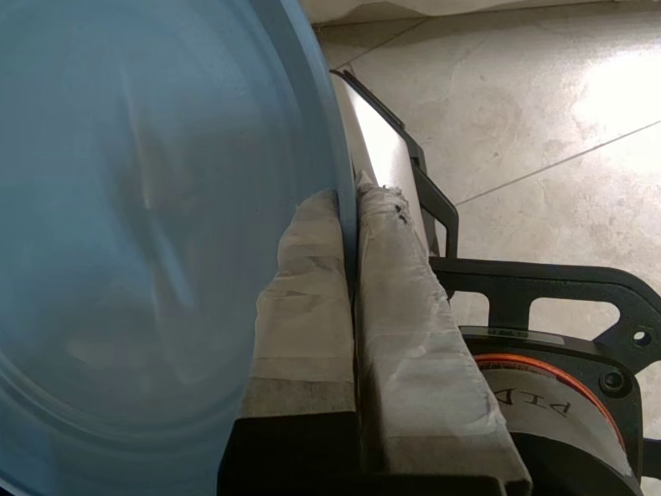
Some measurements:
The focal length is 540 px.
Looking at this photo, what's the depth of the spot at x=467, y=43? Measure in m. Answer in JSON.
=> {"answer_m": 1.031}
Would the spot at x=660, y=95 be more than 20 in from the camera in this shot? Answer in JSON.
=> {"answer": true}
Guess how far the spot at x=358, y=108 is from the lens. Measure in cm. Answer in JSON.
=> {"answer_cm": 78.9}
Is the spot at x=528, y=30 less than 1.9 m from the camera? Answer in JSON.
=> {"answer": true}
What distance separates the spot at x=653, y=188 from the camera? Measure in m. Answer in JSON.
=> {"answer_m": 0.998}
